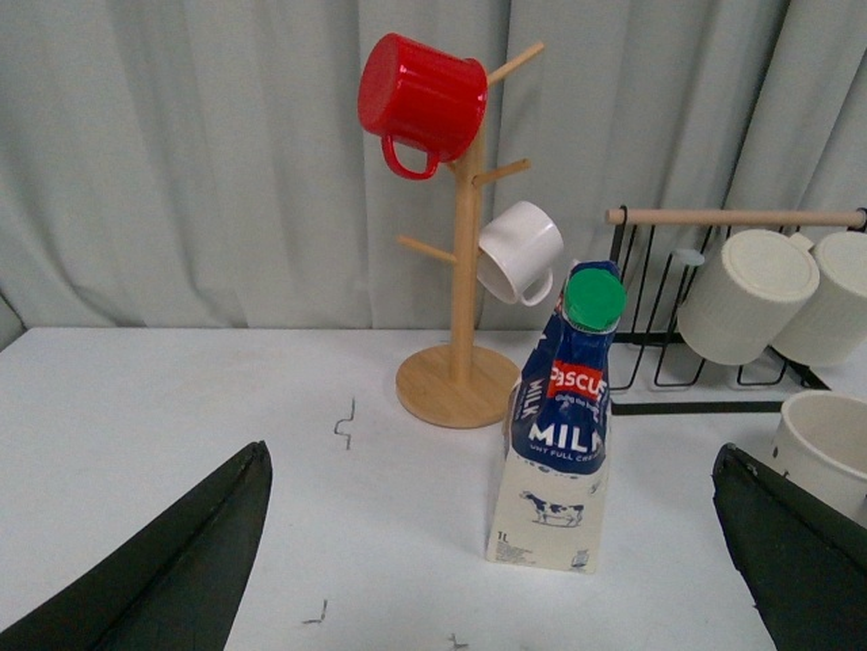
Query: Pulling the green cap at column 594, row 297 toward the side edge of the photo it's farthest from: left or right?
Result: Left.
Query: With a depth crop keeping only points closer than some threshold, which of the green cap at column 594, row 297 or the cup could be kept while the other is removed?
Result: The green cap.
Query: If the cup and the green cap at column 594, row 297 swapped places, would the cup end up farther from the camera than it is now?
Result: No.
Query: Within the frame, could more equal-width items be lined up side by side to the left of the green cap at column 594, row 297 than to its right?
Result: Yes.
